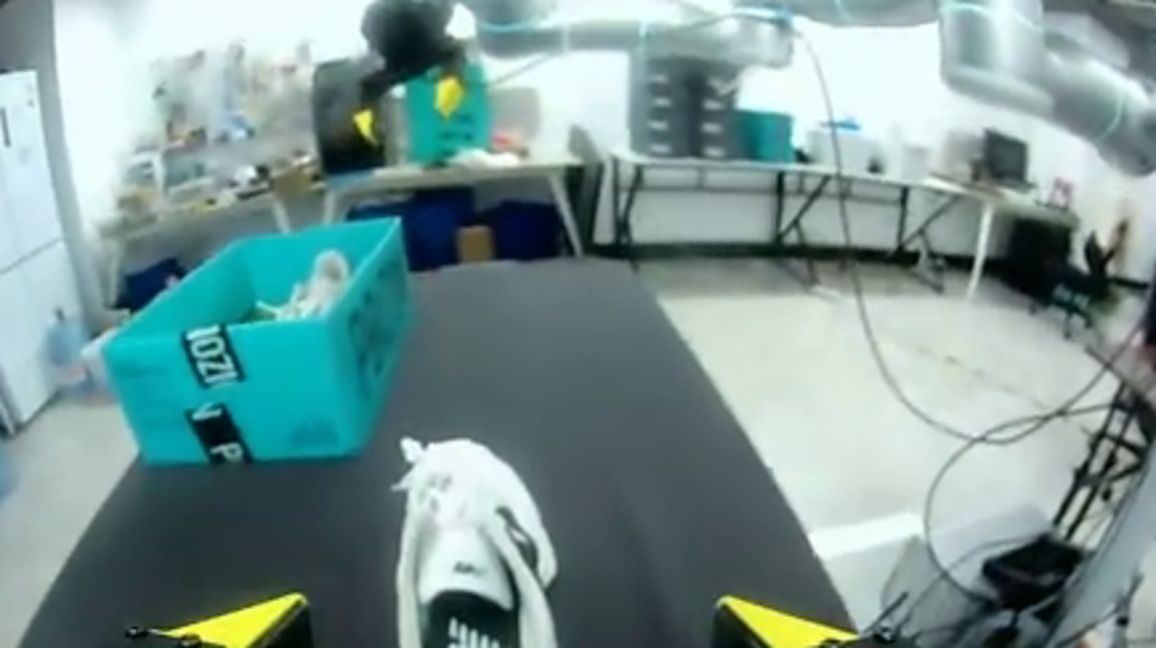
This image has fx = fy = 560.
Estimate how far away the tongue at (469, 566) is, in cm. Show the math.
Actual size ≈ 4.9 cm
Opposite edges: (422, 563), (504, 569)
Size in the image = √((504 − 422)² + (569 − 563)²) = 82 px
Distance = focal length × actual size / size in the image = 560 × 4.9 / 82 = 33.5 cm
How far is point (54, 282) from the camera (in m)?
2.33
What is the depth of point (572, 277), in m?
1.00
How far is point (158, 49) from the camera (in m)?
2.48
